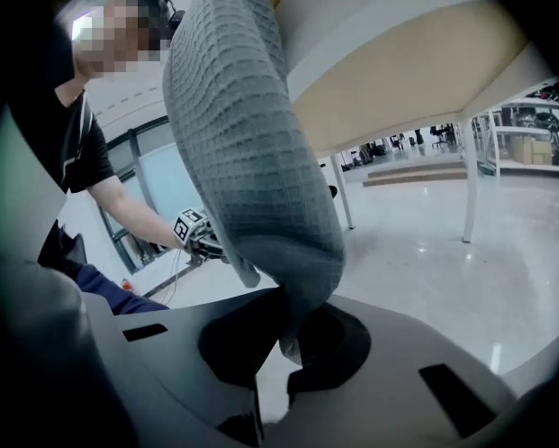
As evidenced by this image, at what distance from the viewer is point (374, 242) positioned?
837 millimetres

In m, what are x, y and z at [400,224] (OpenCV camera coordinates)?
(0.975, 0.009, 0.869)

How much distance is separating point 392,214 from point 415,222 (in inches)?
11.12

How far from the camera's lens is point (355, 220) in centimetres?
126.0

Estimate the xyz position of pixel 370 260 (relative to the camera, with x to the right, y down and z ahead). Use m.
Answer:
(0.553, 0.229, 0.716)

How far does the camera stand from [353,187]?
2422mm

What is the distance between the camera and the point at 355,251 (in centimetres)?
86.5

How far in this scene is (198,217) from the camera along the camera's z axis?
0.360m

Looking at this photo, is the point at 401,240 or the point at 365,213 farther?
the point at 365,213

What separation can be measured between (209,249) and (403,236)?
113.1 centimetres

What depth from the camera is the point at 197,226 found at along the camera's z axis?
344 mm

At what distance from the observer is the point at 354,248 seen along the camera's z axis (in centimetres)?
89.7

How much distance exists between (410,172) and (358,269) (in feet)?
7.087

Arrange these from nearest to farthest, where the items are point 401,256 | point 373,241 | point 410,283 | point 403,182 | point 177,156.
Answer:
1. point 410,283
2. point 401,256
3. point 373,241
4. point 403,182
5. point 177,156

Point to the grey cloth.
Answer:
(255, 173)

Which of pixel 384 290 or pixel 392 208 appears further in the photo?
pixel 392 208

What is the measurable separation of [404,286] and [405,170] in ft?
7.490

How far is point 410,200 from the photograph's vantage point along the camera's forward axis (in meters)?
1.115
